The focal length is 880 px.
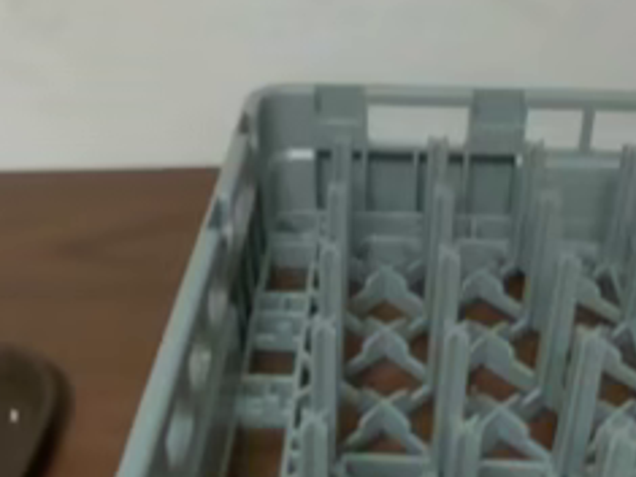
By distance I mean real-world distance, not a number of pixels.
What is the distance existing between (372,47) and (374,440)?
29.6 cm

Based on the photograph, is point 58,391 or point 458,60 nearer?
point 58,391

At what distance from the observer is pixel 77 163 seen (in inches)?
25.53

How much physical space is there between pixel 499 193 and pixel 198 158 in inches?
8.85

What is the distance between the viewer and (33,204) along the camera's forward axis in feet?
2.000

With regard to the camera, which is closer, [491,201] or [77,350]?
[77,350]

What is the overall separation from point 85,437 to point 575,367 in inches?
9.14

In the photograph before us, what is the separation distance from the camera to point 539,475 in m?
0.389

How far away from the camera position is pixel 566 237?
0.551 m

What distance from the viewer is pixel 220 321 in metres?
0.399

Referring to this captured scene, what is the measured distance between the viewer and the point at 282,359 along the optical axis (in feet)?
1.512

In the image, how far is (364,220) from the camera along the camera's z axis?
22.03 inches

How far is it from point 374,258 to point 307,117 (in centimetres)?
9.5

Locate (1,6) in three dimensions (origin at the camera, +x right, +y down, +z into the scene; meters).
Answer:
(-0.212, -0.156, 0.581)

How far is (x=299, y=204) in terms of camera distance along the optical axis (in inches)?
22.19

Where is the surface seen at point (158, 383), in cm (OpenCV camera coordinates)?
(-5.6, 5.0, 31.4)

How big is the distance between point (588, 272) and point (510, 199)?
0.220 ft

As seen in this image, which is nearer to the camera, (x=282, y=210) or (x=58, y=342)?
(x=58, y=342)

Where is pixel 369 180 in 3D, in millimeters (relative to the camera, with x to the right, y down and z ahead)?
(33, -38, 559)

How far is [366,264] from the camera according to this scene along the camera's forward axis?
0.512 metres

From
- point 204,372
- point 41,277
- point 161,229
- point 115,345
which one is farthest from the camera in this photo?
point 161,229

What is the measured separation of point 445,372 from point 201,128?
337mm

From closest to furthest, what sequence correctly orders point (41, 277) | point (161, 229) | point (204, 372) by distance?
point (204, 372) → point (41, 277) → point (161, 229)
